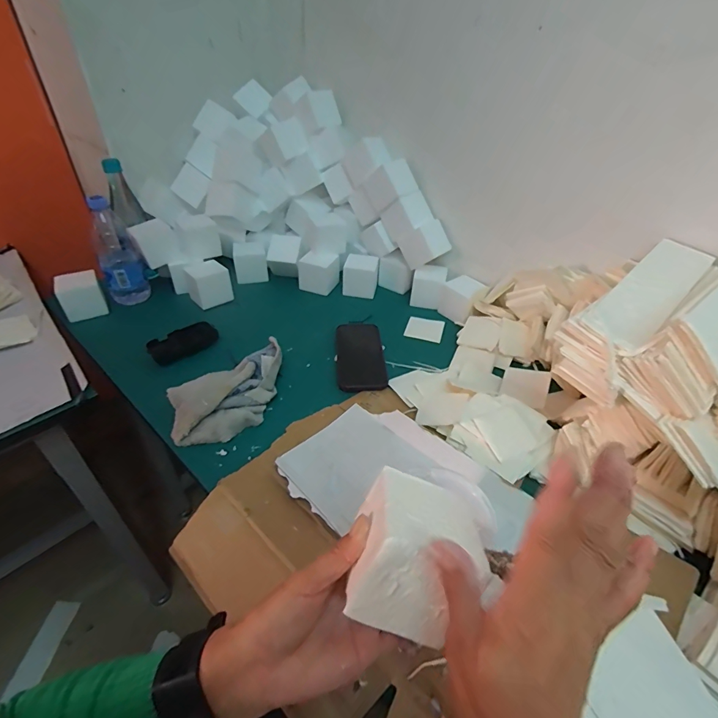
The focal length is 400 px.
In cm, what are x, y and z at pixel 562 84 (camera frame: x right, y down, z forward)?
(36.1, -48.7, 71.0)

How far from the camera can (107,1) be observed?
655mm

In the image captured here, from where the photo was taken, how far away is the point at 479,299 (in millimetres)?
749

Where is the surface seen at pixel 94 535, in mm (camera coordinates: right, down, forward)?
(-751, 501, 1138)

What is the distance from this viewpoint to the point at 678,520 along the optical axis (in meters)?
0.434

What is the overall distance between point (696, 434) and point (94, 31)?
3.328 ft

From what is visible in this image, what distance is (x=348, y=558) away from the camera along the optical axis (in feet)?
0.856

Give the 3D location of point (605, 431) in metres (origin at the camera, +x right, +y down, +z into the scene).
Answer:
(0.282, 0.083, 0.458)

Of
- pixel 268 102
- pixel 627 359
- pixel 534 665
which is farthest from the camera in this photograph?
pixel 268 102

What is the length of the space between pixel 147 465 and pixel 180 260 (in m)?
0.668

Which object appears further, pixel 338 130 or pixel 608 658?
pixel 338 130

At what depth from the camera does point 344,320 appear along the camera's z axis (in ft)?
2.601

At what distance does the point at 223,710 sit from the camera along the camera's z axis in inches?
10.00

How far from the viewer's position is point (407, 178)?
77.2cm

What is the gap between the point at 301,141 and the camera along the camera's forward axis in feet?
2.705

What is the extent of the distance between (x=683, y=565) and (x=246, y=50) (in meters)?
1.200

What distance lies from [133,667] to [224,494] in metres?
0.184

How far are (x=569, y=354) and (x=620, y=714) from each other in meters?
0.315

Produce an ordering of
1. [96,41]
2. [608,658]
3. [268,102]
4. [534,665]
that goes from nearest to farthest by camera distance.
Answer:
[534,665]
[608,658]
[96,41]
[268,102]

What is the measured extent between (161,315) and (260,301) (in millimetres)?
211

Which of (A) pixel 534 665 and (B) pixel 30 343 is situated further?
(B) pixel 30 343

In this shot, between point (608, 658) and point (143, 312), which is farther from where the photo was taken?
point (143, 312)

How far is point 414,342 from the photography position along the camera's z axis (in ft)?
2.451
